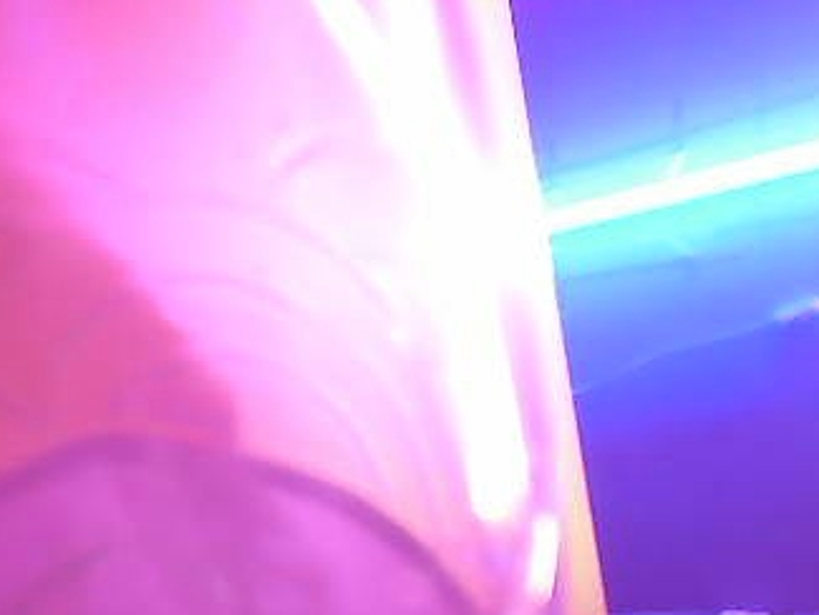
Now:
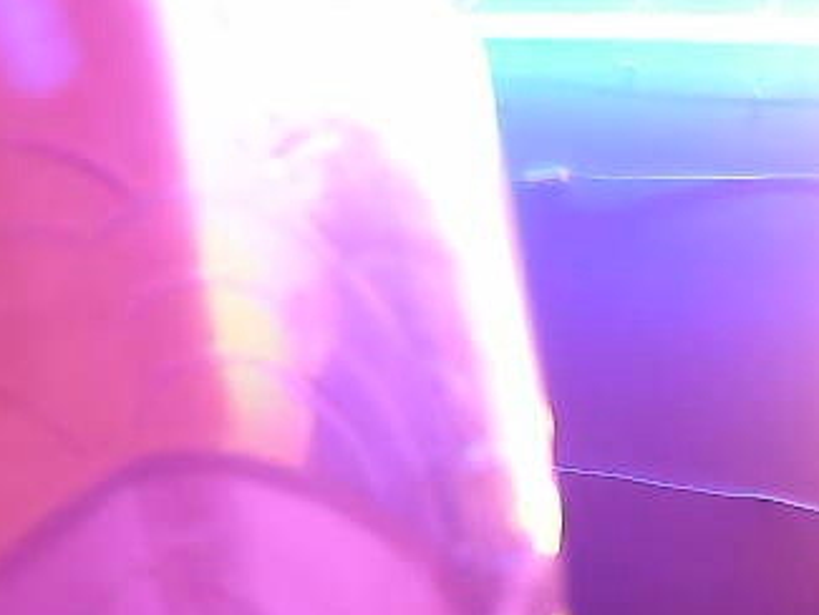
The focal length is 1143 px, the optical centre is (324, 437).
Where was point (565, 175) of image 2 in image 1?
[814, 309]
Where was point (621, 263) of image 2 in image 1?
out of view
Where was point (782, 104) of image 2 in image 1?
out of view
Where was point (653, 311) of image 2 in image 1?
out of view
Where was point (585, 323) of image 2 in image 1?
out of view
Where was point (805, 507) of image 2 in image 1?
out of view
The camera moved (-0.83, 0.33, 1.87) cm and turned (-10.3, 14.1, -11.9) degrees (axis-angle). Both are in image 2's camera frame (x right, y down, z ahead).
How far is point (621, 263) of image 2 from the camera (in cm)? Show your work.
Same point in image 1: out of view, so can't triangulate
Estimated depth ≈ 163.4 cm
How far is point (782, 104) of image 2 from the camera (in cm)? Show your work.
Same point in image 1: out of view, so can't triangulate
Estimated depth ≈ 154.6 cm
